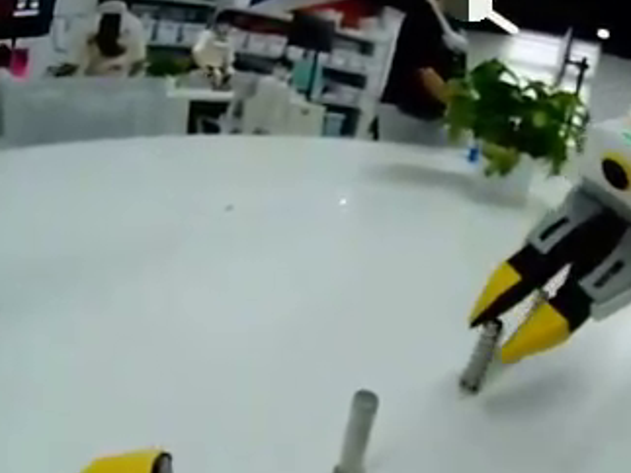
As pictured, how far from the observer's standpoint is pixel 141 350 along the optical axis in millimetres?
265

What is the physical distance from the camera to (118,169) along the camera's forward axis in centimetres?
70.2

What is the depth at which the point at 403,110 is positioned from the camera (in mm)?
1511

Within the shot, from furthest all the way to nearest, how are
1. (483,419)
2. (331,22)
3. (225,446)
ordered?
(331,22) > (483,419) > (225,446)

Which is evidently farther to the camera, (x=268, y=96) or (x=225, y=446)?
(x=268, y=96)

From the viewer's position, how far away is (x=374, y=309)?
0.36 meters

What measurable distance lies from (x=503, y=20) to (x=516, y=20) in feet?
0.70

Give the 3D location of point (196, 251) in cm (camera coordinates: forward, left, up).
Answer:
(42.8, 12.7, -1.4)

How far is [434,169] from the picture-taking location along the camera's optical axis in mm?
1140

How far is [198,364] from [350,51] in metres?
5.44

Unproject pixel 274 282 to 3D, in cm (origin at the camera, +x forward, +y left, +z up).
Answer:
(38.4, 3.9, -4.2)

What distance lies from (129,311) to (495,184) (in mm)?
809

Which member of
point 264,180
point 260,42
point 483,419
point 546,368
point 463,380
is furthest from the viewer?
point 260,42

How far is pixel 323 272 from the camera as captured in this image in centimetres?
41.8

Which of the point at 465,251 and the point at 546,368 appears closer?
the point at 546,368

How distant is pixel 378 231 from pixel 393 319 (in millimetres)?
233

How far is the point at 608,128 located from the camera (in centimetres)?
19.3

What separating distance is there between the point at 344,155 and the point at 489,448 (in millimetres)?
974

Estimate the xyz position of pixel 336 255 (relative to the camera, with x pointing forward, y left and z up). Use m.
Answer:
(0.464, -0.024, -0.021)

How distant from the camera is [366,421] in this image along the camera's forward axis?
0.17 metres

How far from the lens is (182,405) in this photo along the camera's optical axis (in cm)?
22.5

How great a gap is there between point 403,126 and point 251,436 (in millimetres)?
1477

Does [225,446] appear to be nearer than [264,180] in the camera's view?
Yes
